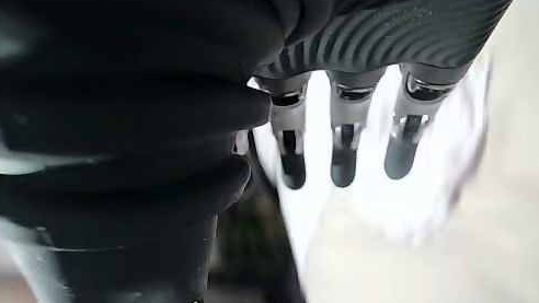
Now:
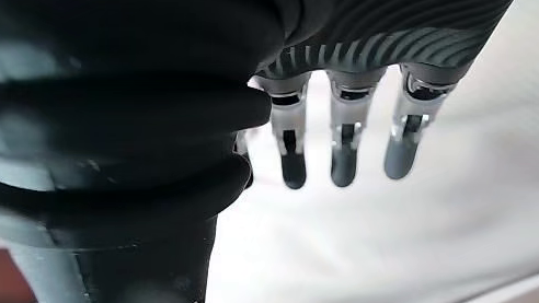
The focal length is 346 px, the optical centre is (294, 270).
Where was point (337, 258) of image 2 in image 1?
[536, 283]
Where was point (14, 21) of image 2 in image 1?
on the gripper
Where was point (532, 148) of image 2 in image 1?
out of view
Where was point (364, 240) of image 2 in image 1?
out of view
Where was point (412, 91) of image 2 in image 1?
on the gripper
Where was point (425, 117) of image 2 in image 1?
on the gripper
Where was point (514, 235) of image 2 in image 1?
out of view
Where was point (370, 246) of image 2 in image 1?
out of view
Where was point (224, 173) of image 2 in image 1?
on the gripper
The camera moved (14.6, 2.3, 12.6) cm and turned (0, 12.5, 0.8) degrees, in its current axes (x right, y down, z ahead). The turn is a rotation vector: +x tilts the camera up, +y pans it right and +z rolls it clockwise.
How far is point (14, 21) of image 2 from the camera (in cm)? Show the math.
Match in image 1: it moves with the camera, so can't triangulate
Depth ≈ 3.8 cm
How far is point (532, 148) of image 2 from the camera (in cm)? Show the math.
Match in image 1: out of view, so can't triangulate
Depth ≈ 21.8 cm
